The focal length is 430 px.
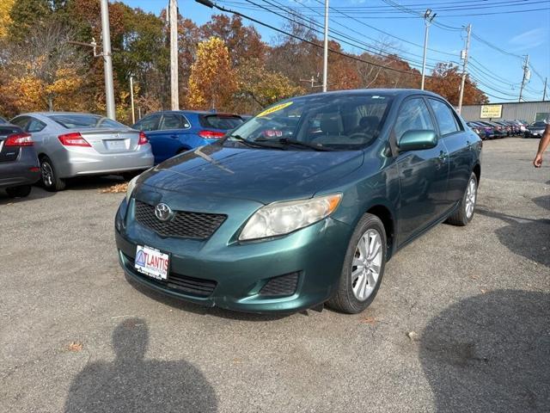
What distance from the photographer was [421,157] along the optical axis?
3701 millimetres

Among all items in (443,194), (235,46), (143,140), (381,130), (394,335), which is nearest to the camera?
(394,335)

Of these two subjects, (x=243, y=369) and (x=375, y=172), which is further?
(x=375, y=172)

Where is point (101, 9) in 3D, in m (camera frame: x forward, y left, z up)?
(12.23, 4.94, 5.60)

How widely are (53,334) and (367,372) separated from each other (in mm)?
1987

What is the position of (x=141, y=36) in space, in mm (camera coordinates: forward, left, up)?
(49094, 15315, 19452)

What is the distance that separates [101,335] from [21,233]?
9.69 feet

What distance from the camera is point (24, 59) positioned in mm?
26531

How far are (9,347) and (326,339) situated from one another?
1952mm

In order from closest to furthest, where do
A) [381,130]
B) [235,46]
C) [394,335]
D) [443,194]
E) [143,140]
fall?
[394,335] → [381,130] → [443,194] → [143,140] → [235,46]

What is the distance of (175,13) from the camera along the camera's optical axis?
14.2 m

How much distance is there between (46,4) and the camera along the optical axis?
40.2 metres

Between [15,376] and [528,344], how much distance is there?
302 centimetres

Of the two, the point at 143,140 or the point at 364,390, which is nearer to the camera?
the point at 364,390

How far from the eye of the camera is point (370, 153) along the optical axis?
10.3ft

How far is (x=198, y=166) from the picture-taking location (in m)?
3.22

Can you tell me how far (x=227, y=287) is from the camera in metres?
2.48

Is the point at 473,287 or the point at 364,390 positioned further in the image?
the point at 473,287

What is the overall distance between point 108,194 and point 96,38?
40745 mm

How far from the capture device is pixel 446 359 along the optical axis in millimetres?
2514

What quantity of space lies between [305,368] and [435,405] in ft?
2.27

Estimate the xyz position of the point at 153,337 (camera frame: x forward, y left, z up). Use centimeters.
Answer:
(271, 77, -83)

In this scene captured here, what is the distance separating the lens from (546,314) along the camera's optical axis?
3.08 meters
